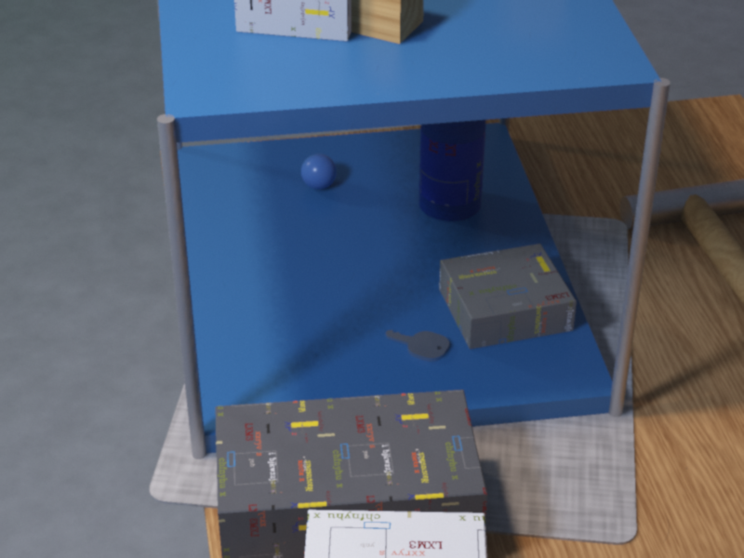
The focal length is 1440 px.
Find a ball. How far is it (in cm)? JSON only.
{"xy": [318, 171], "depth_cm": 117.7}
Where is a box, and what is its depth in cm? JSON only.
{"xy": [506, 296], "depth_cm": 103.7}
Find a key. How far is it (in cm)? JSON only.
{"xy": [422, 344], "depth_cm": 103.4}
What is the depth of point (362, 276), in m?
1.103
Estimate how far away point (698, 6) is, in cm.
333.0
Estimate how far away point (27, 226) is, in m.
2.634
